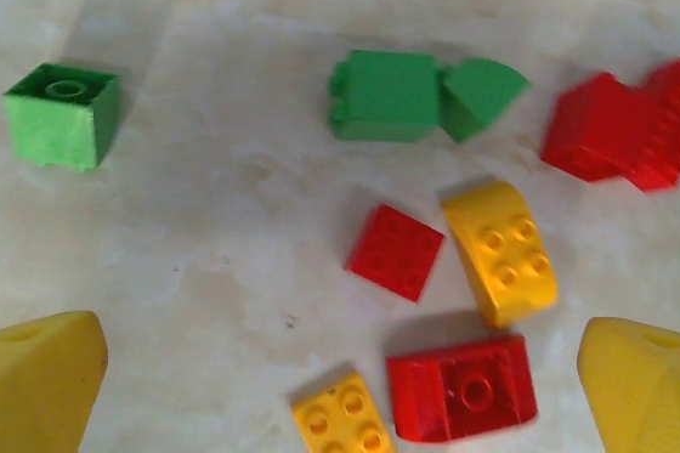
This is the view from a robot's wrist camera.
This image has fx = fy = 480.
**The green brick at (61, 107) is on the left or the right of the end effector?**
left

**In order to align with the yellow lego at (506, 264), should the arm translate left or right?**
right

**How much should the end effector move right or left, up or down, and forward or back to get to the yellow brick at (339, 422)?**
1mm left, 104mm down and 57mm forward

**How far to go forward till I'm level with the yellow lego at (506, 264)?**
97mm

**up/down in my cam frame to face the green brick at (61, 107)**
up

**Robot, how far forward along the tool axis is the green brick at (61, 107) from your fingertips?**
98mm

